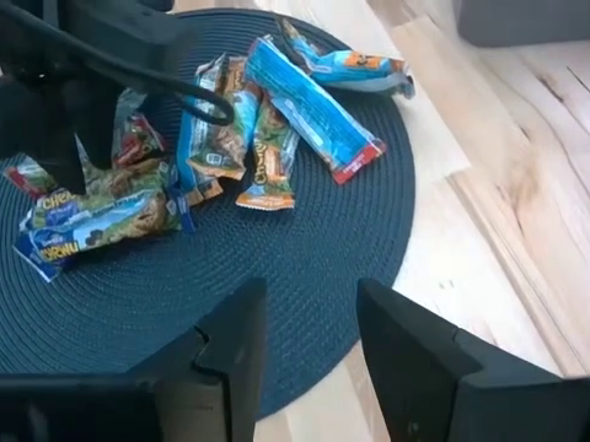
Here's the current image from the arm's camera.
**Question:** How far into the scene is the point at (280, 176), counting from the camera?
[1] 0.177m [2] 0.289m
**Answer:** [2] 0.289m

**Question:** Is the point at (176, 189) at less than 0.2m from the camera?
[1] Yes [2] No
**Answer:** [2] No

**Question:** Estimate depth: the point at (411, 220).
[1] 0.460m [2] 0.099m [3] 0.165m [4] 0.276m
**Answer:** [4] 0.276m

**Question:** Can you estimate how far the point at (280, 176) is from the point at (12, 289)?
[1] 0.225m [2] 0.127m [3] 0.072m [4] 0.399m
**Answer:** [1] 0.225m

